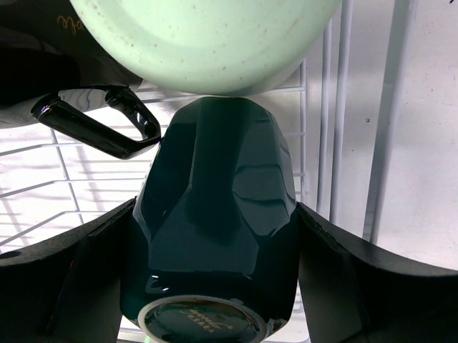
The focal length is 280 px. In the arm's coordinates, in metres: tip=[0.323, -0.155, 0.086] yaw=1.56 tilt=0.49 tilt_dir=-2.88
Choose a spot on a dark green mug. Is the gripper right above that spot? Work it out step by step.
Dark green mug: pixel (210, 274)
Where the gripper would land: (216, 206)
Offset right in the image ~ 0.010 m (as if seen from straight overhead; perspective puts the point's pixel left of the landing spot)
Offset up in the image ~ 0.011 m (as if seen from straight overhead; perspective puts the point's pixel below the landing spot)
Image right, in the arm's axes = (cos(yaw), sin(yaw)) = (cos(1.56), sin(1.56)) = (0.011, 1.000)
Image up, in the arm's axes = (-sin(yaw), cos(yaw)) = (-1.000, 0.011)
Move = offset right * image right + offset up * image up = 0.010 * (0.011, 1.000) + 0.011 * (-1.000, 0.011) = (-0.011, 0.010) m
New position = tip + move = (0.323, -0.155) + (-0.011, 0.010) = (0.312, -0.145) m
Distance to move = sqrt((-0.011)**2 + 0.010**2) = 0.015 m
Lined up (within 0.02 m)? 0.015 < 0.02, so yes
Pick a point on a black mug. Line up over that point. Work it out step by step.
Black mug: pixel (59, 75)
Where the gripper would land: (216, 206)
Offset right in the image ~ -0.057 m
Offset up in the image ~ 0.067 m
Image right, in the arm's axes = (cos(yaw), sin(yaw)) = (cos(1.56), sin(1.56)) = (0.011, 1.000)
Image up, in the arm's axes = (-sin(yaw), cos(yaw)) = (-1.000, 0.011)
Move = offset right * image right + offset up * image up = -0.057 * (0.011, 1.000) + 0.067 * (-1.000, 0.011) = (-0.068, -0.056) m
New position = tip + move = (0.323, -0.155) + (-0.068, -0.056) = (0.255, -0.211) m
Distance to move = sqrt((-0.068)**2 + (-0.056)**2) = 0.088 m
Lined up before the move (within 0.02 m)? 0.088 >= 0.02, so no
